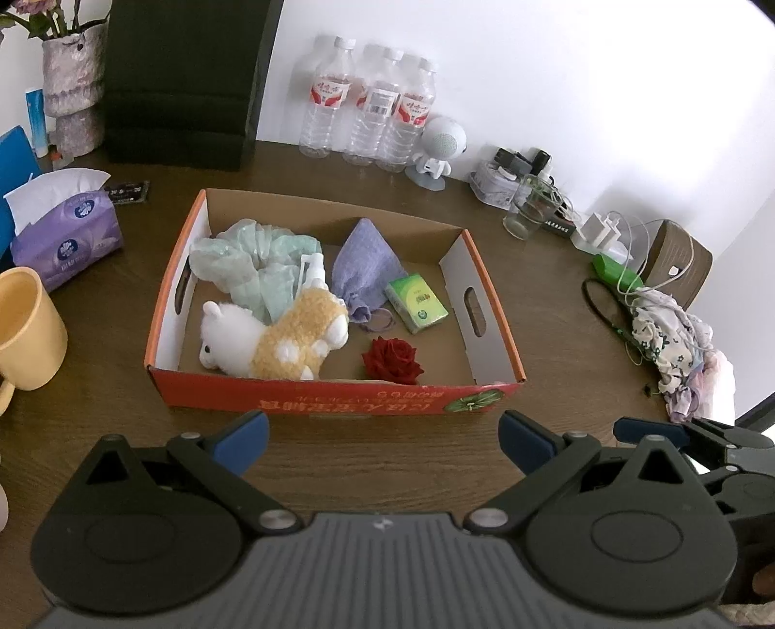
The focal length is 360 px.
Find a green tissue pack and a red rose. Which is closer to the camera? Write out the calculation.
Green tissue pack: at (417, 303), depth ≈ 41.6 cm
Red rose: at (392, 361), depth ≈ 34.5 cm
Comparison: 34.5 < 41.6
Answer: red rose
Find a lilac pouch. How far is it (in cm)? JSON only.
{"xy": [367, 267], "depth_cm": 39.0}
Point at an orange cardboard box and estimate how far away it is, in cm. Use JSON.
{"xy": [333, 399], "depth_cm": 29.3}
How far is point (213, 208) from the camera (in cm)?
37.4
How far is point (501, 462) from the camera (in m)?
0.356
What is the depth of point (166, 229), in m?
0.394
